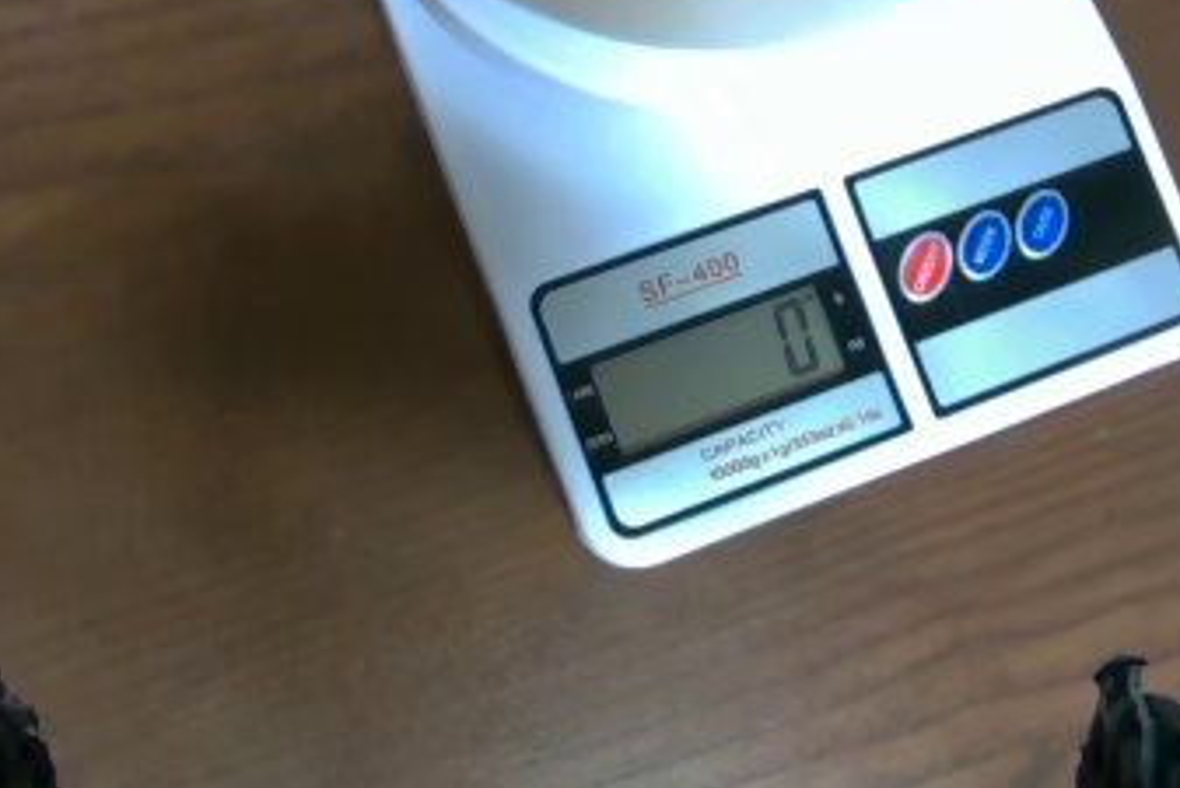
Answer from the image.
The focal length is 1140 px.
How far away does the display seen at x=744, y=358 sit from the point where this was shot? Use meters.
0.24 meters
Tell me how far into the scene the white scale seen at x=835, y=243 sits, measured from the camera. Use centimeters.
24 centimeters
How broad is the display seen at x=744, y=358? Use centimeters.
2 centimeters
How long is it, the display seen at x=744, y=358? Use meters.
0.05 meters
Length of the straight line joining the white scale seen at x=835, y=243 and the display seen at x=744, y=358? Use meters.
0.03 meters
